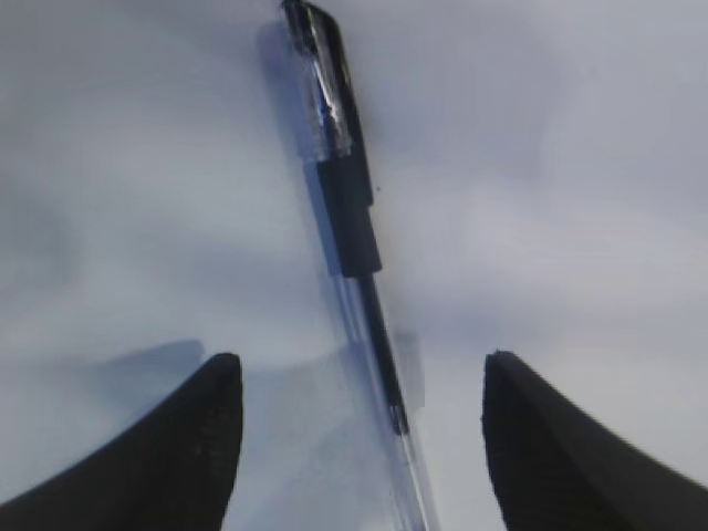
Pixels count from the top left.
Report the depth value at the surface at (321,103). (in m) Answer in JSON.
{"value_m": 0.131}
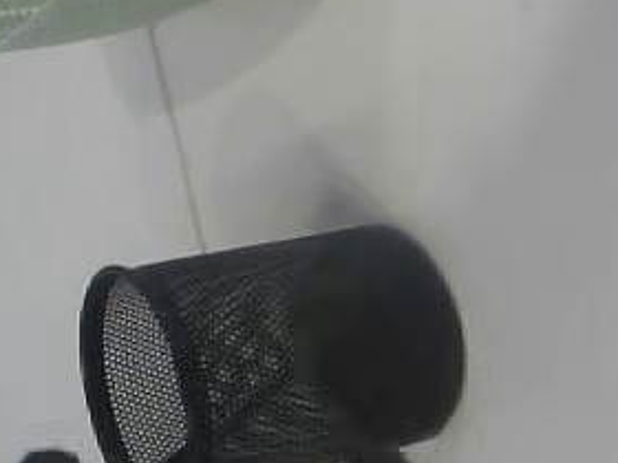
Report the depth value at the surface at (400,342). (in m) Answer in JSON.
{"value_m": 0.349}
